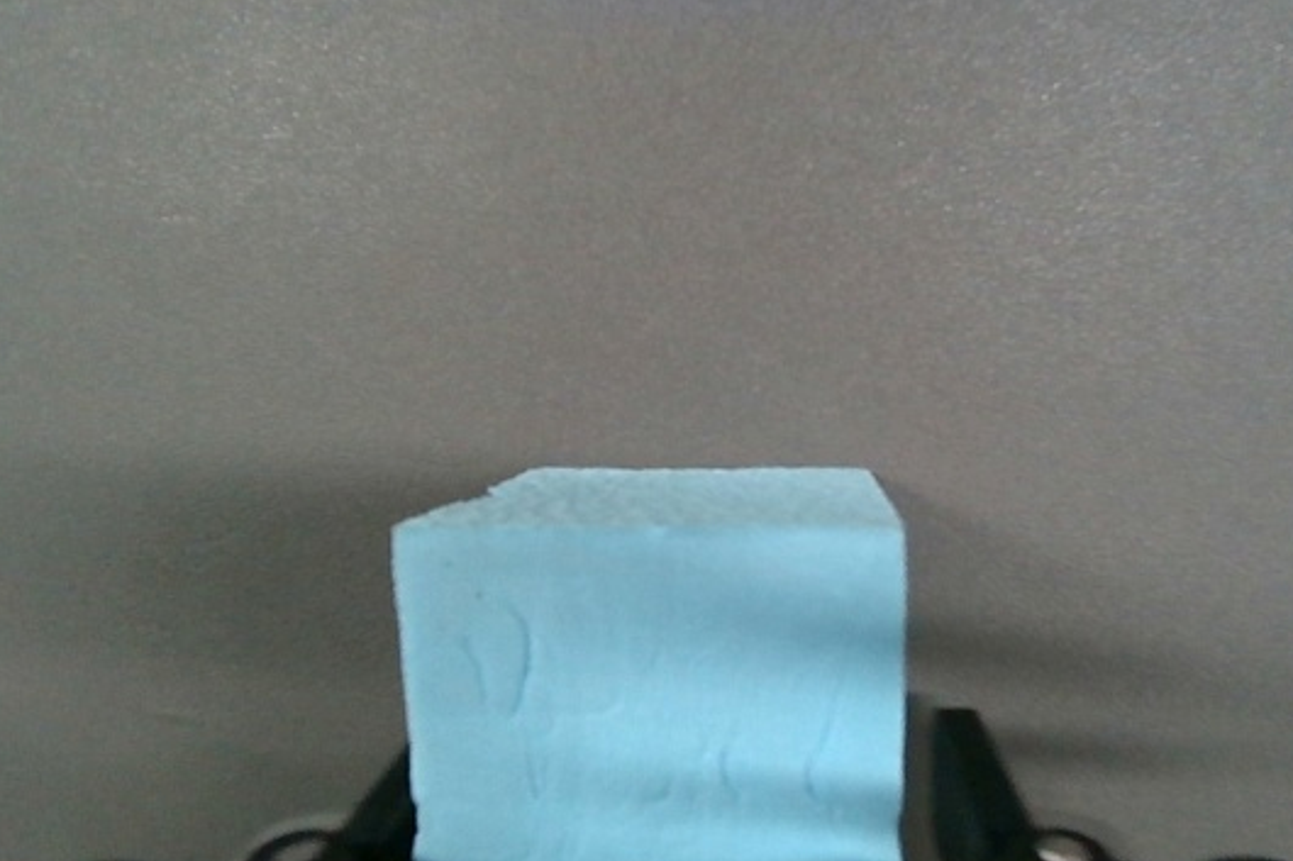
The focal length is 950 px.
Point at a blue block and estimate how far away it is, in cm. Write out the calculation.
Location: (652, 657)
Endpoints: (411, 736), (901, 736)
Apparent size = 901 - 411 = 490 px
Actual size ≈ 5.4 cm
Distance = focal length * actual size / apparent size = 950 * 5.4 / 490 = 10.5 cm
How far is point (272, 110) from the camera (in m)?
0.163
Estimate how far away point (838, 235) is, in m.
0.162
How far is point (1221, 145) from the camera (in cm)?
15.8
